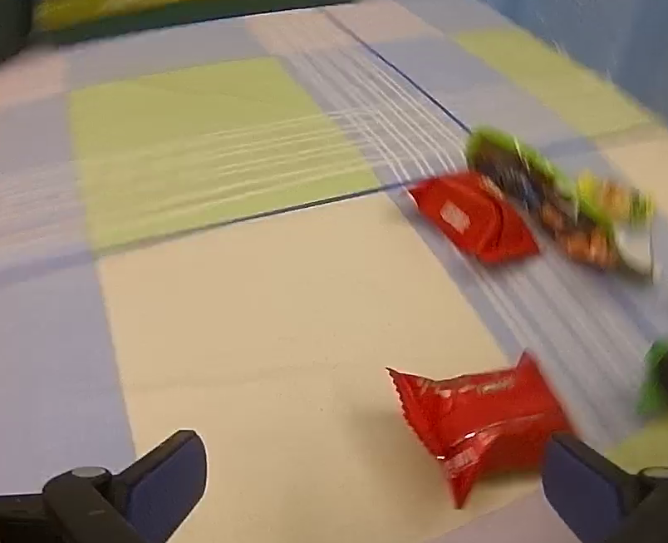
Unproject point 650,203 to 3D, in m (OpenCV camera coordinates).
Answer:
(0.173, -0.039, 0.308)

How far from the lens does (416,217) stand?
0.981 feet

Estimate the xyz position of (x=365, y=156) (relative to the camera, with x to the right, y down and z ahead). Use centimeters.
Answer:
(1.7, -6.2, 33.3)

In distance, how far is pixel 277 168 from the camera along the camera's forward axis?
1.058 ft

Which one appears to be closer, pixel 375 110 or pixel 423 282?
pixel 423 282

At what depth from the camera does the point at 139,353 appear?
232mm

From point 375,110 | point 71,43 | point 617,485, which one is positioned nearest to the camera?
point 617,485

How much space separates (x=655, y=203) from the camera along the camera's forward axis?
0.322 metres

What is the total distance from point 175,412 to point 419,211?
155 millimetres

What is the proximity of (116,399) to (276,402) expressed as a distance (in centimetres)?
5.9

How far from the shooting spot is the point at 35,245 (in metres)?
0.272

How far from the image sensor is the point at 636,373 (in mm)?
233

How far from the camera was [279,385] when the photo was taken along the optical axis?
0.736 feet

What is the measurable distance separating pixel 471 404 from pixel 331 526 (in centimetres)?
6.0

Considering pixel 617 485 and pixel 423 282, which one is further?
pixel 423 282

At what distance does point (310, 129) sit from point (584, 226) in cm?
16.4

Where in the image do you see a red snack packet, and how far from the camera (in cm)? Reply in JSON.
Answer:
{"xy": [479, 425], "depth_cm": 18.9}

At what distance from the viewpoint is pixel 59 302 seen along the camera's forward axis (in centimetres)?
24.8
